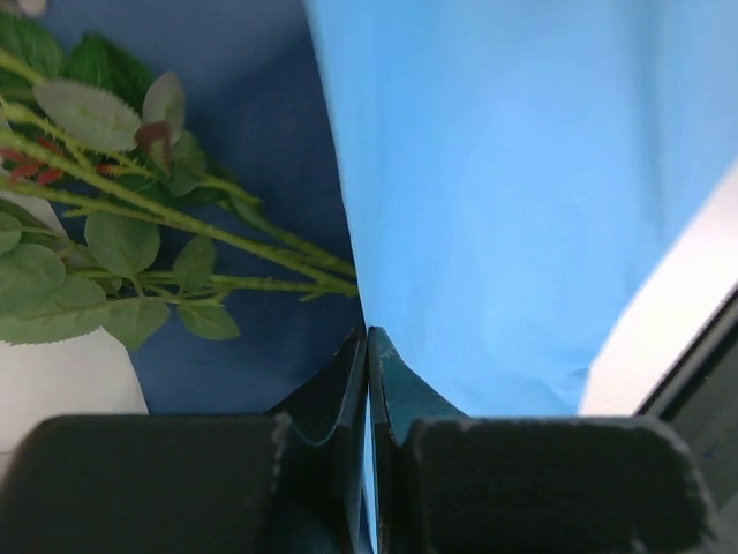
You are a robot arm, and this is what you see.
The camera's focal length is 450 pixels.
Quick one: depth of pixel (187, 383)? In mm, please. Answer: Around 262 mm.
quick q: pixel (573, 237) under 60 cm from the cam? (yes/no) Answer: Yes.
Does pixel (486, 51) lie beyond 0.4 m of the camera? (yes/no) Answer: No.
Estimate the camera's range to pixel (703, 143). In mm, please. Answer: Around 277 mm.
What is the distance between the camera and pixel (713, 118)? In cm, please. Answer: Around 27.1 cm.
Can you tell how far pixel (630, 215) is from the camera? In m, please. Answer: Around 0.286 m.
